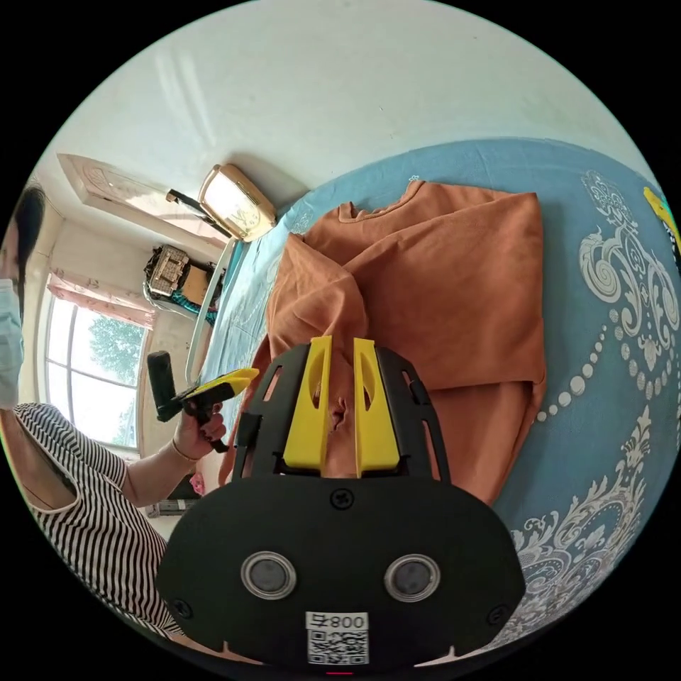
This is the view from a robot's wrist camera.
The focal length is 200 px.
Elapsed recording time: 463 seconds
Prompt: quick q: the spot at pixel [179, 368] farther from cam than the point at pixel [234, 202]? Return a boolean.
Response: true

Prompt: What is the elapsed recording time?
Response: 463 seconds

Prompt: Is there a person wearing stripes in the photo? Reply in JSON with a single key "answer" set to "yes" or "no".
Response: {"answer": "yes"}

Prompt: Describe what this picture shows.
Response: A fisheye view over a black and yellow gripper shows a rust-brown sweatshirt lying on a blue patterned bed cover, with a person on the left holding another gripper in a bright room.

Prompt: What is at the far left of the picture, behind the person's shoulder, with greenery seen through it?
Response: A window

